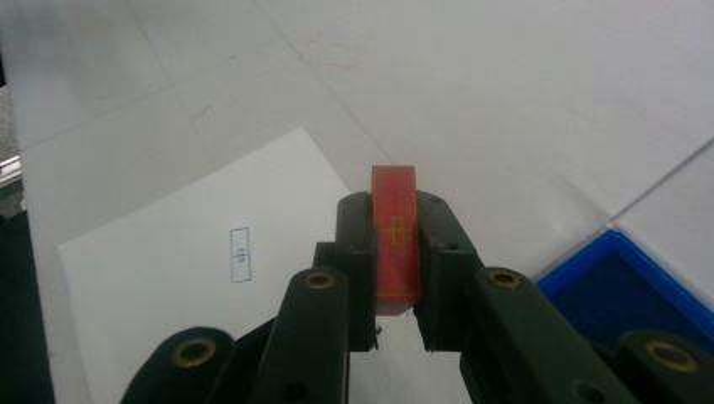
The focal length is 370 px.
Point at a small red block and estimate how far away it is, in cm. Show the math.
Location: (396, 241)
Edges: (392, 164), (400, 314)
Size in pixels = √((400 − 392)² + (314 − 164)²) = 150 px
Actual size ≈ 3.8 cm
Depth = focal length × actual size / size in pixels = 370 × 3.8 / 150 = 9.4 cm
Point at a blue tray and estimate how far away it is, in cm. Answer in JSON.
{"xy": [628, 285], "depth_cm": 15.7}
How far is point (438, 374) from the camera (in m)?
0.158
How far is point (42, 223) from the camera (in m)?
0.211
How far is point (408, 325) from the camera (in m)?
0.169
